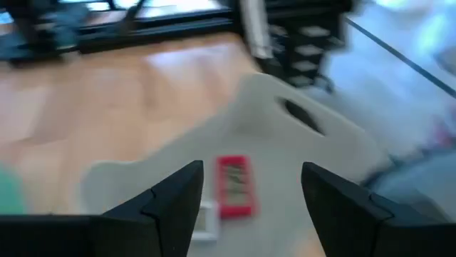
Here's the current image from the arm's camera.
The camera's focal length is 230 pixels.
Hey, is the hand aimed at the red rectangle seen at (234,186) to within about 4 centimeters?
no
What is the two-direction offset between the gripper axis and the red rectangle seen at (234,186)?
left by 7 millimeters, then down by 74 millimeters
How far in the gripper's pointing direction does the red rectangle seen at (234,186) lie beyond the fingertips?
~98 millimeters
